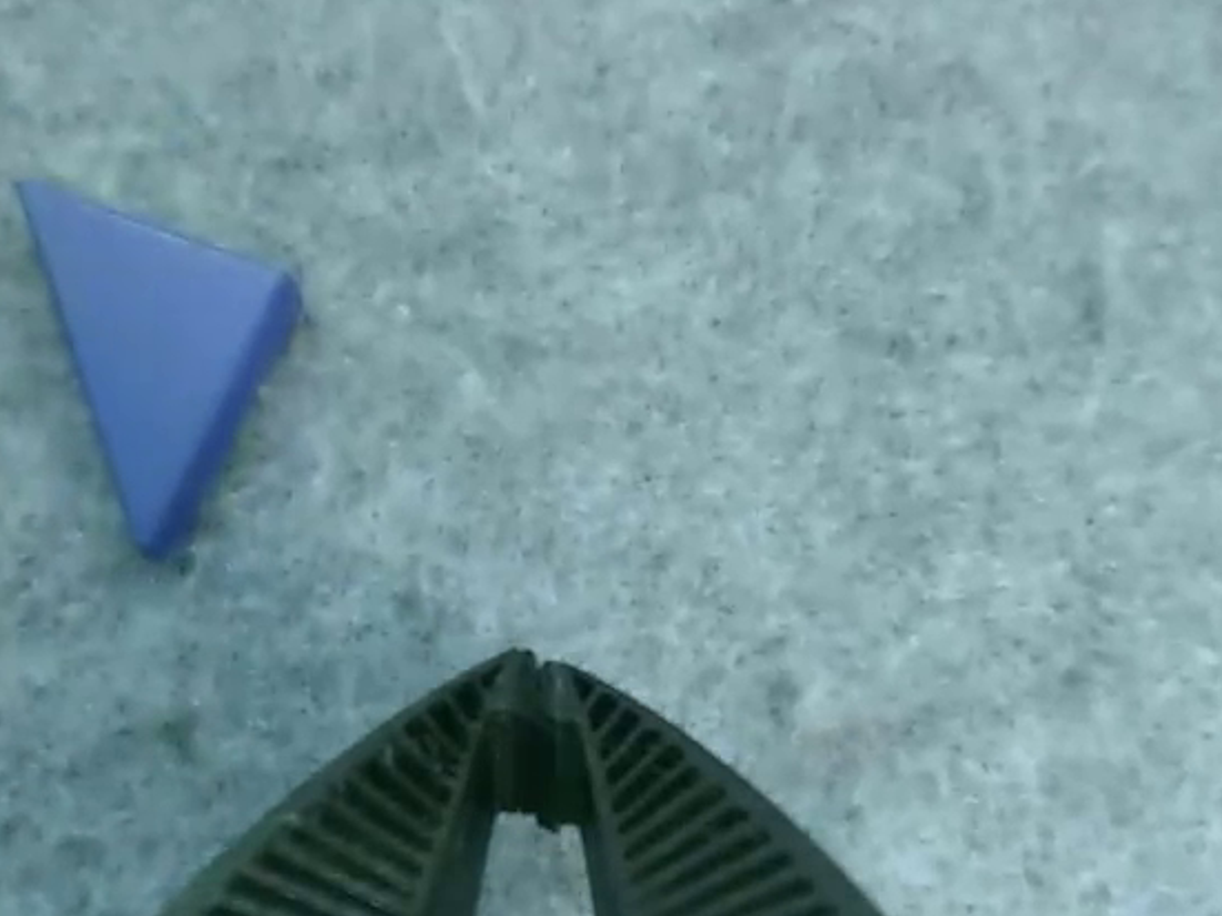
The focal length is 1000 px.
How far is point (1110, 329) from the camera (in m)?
0.15
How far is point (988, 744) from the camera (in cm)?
13.9
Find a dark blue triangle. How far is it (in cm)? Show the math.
Position in the image: (158, 380)
Endpoints: (78, 374), (299, 300)
Apparent size = sqrt((299 - 78)^2 + (374 - 300)^2) = 233 px
Real size ≈ 3.3 cm
Distance from the camera = focal length * real size / apparent size = 1000 * 3.3 / 233 = 14.2 cm
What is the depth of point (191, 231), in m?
0.16
